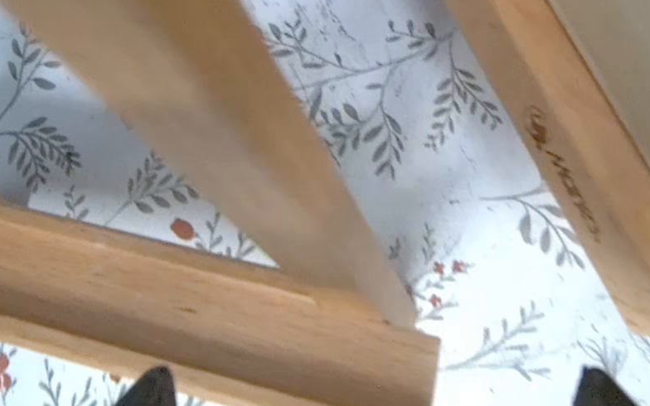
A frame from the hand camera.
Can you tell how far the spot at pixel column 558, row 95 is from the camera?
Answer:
5 in
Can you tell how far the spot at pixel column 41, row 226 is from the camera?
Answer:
7 in
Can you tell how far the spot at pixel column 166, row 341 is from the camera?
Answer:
6 in
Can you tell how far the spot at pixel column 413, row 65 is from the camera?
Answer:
8 in
